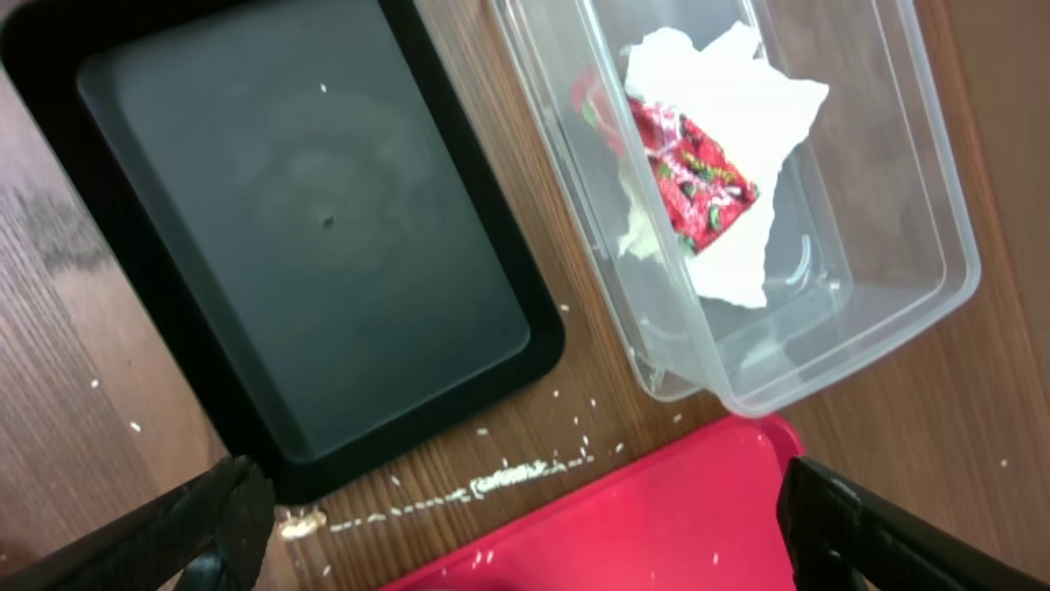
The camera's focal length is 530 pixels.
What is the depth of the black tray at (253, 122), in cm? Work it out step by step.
Real size ~ 20.4 cm
Edge pixels: (128, 275), (455, 97)
Apparent size = sqrt((455 - 128)**2 + (275 - 97)**2) = 372 px
Distance from the camera = focal length * real size / apparent size = 530 * 20.4 / 372 = 29.1 cm
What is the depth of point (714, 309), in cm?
37.3
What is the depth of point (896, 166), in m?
0.326
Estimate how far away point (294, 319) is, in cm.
30.8
